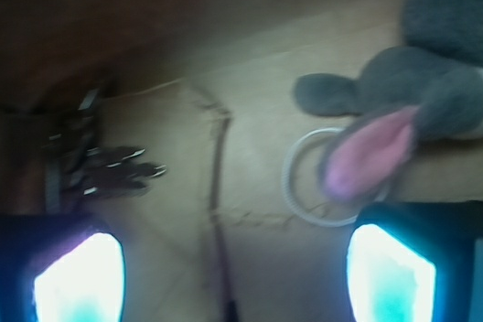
how long is the pink ear actually, not in the image
[inches] Answer: 1.0
What's the grasp width for the pink ear, in inches? Answer: 0.5
What depth would a depth sensor at the camera report for the pink ear, in inches? Answer: 2.7
